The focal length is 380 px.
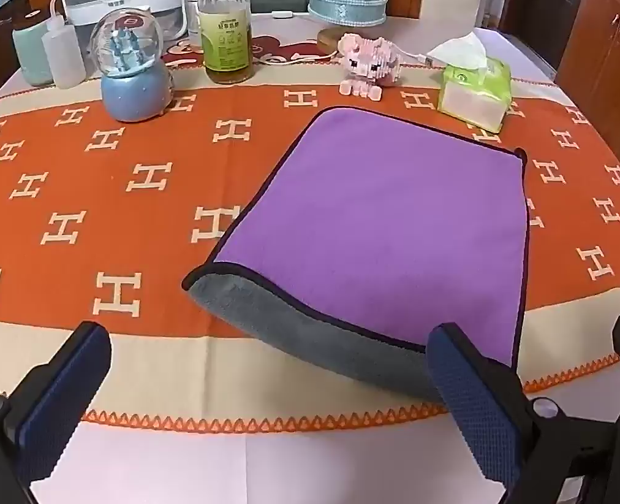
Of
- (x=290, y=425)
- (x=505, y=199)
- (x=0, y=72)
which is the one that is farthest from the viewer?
(x=0, y=72)

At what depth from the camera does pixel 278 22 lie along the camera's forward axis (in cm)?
66.2

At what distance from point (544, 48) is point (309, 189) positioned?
3220 mm

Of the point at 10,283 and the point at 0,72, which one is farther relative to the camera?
the point at 0,72

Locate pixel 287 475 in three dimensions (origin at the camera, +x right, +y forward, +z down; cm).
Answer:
(-1.1, 23.9, 16.2)

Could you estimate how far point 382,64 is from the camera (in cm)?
46.6

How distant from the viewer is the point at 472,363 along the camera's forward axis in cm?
8.8

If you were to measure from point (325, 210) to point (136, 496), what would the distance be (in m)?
0.308

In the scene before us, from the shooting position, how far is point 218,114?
18.16 inches

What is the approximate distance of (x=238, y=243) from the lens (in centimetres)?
34.3

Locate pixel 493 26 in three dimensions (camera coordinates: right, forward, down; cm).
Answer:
(171.7, 264.2, -193.1)

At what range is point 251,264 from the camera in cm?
33.1

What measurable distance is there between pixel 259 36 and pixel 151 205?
441 mm

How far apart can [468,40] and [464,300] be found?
0.433 meters

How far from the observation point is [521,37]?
2603 mm

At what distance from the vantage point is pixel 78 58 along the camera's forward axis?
0.487 meters

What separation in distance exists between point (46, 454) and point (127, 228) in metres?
0.322

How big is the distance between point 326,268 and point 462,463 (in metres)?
0.207

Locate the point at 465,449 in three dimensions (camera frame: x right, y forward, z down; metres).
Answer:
(0.127, 0.253, 0.157)

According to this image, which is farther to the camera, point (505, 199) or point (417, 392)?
point (505, 199)

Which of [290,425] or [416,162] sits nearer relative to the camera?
[290,425]

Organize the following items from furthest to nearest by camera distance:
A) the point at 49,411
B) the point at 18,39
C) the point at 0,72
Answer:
1. the point at 0,72
2. the point at 18,39
3. the point at 49,411

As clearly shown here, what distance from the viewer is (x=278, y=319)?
0.955 ft
